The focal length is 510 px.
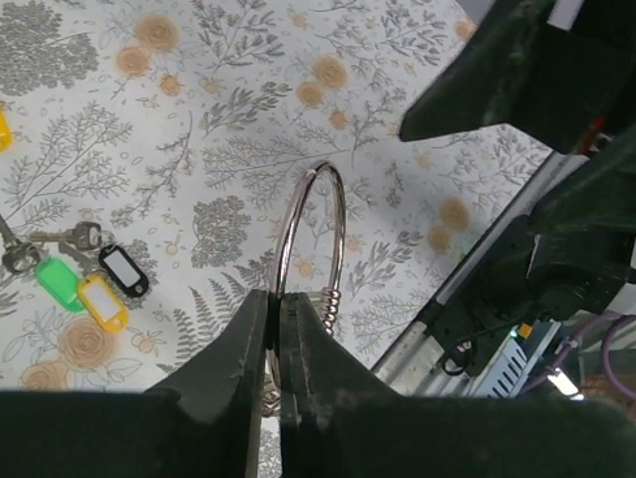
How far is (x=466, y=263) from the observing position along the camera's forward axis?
55.1 centimetres

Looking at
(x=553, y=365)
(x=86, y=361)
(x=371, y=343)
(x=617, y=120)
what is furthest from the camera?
(x=553, y=365)

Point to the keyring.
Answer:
(307,232)

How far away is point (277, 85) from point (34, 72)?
0.223m

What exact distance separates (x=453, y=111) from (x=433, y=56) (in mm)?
426

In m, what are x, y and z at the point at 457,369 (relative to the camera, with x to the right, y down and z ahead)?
(0.137, 0.129, 0.509)

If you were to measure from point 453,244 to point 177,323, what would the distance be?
30.4 centimetres

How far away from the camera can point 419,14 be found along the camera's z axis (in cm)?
63.0

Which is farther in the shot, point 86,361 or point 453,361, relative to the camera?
point 453,361

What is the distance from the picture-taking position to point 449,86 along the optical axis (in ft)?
0.735

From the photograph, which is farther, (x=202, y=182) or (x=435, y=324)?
(x=435, y=324)

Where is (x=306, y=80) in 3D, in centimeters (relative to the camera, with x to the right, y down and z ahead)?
(-1.3, -16.6, 52.8)

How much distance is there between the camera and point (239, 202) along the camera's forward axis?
457 millimetres

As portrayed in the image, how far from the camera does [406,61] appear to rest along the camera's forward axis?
1.961 ft

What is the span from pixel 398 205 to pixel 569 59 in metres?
0.303

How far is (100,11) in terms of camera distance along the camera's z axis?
1.472ft

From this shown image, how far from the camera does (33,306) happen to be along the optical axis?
1.187 ft

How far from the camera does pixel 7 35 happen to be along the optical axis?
0.406 meters
